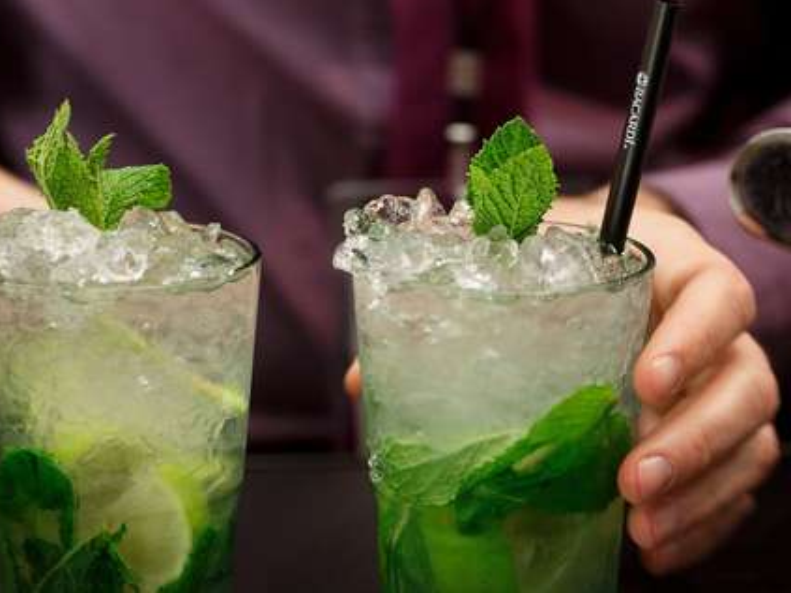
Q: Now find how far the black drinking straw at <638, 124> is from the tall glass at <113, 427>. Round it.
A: about 7 inches
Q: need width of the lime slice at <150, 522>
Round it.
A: about 1 inch
